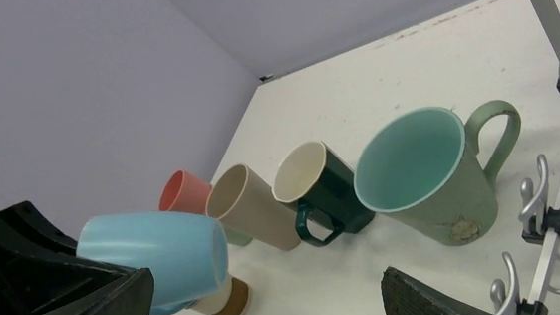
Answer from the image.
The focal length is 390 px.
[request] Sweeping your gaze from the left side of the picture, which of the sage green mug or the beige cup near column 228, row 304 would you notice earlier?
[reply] the beige cup
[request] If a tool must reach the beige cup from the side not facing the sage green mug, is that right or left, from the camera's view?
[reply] left
